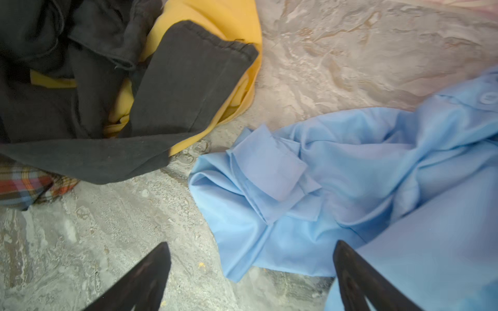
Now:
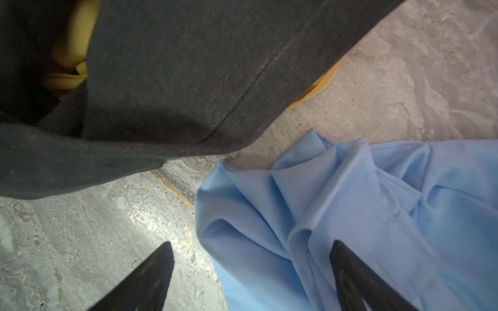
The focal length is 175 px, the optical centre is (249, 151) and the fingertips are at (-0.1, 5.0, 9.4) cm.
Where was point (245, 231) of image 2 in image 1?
[214, 180]
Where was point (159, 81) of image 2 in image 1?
[164, 114]
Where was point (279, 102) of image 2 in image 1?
[213, 110]
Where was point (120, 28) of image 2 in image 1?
[147, 97]
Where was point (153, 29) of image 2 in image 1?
[160, 94]
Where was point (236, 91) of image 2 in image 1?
[197, 110]
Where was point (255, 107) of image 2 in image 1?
[205, 115]
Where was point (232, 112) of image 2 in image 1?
[196, 119]
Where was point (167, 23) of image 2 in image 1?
[166, 91]
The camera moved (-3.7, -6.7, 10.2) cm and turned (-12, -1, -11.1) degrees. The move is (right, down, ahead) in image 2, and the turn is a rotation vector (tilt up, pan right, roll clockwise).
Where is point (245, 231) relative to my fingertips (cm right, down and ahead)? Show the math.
Same point in image 1: (214, 180)
Lens distortion: small
Without the rotation = (214, 180) rotated by (12, 1, 11.1) degrees = (216, 136)
Disparity in y = 136 - 231 = -95 px
Pixels from centre = 136 - 151 = -15 px
Depth = (focal length * move down - pixels from centre * move ahead) / disparity = (175 * (-6.7) - (-15) * 10.2) / (-95) = (-1172.5 - (-153)) / (-95) = -1019.5 / (-95) = 10.7 cm
Right of the camera: about -0.3 cm
Down from the camera: about 4.6 cm
Offset = (right, down, depth) - fingertips = (-0.3, 4.6, 10.7) - (-0.1, 5.0, 9.4) = (-0.2, -0.4, 1.3) cm
Between the fingers? maybe
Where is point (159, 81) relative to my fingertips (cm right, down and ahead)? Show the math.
Same point in image 1: (164, 114)
Lens distortion: small
Without the rotation = (164, 114) rotated by (12, 1, 11.1) degrees = (174, 57)
Disparity in y = 57 - 81 = -24 px
Pixels from centre = 57 - 151 = -94 px
Depth = (focal length * move down - pixels from centre * move ahead) / disparity = (175 * (-6.7) - (-94) * 10.2) / (-24) = (-1172.5 - (-958.8)) / (-24) = -213.7 / (-24) = 8.9 cm
Right of the camera: about -4.6 cm
Down from the camera: about -3.3 cm
Offset = (right, down, depth) - fingertips = (-4.6, -3.3, 8.9) - (-0.1, 5.0, 9.4) = (-4.5, -8.3, -0.5) cm
Between the fingers? no
